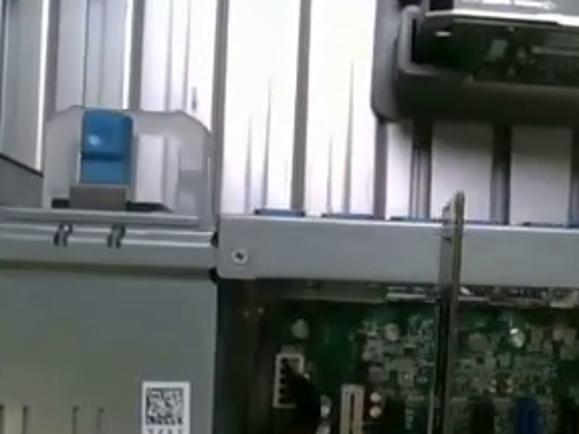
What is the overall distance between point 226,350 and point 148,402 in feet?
0.110

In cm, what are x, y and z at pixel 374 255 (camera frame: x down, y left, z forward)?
(1.1, -2.3, 21.5)

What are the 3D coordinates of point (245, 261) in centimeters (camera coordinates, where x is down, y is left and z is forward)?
(1.2, 1.2, 21.6)

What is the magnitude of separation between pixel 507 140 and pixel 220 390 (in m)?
0.222

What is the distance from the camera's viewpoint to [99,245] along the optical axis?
21.9 cm

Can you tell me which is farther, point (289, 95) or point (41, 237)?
point (289, 95)

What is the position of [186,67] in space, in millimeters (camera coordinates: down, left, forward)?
(-71, 49, 399)

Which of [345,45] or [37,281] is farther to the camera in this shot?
[345,45]

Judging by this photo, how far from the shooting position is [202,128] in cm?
25.8

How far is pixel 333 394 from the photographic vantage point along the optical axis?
14.19 inches

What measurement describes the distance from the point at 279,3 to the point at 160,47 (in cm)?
6.2

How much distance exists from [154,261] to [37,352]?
0.040 m

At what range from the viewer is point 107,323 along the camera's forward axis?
0.220 m

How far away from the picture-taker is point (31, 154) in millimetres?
396

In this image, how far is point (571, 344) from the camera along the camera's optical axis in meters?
0.359

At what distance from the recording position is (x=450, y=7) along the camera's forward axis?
31.9 centimetres

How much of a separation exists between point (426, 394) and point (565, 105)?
0.513 ft

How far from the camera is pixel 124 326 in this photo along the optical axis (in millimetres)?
219

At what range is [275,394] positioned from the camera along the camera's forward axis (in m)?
0.341

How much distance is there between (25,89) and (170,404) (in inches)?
9.19

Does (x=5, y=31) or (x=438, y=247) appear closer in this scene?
(x=438, y=247)
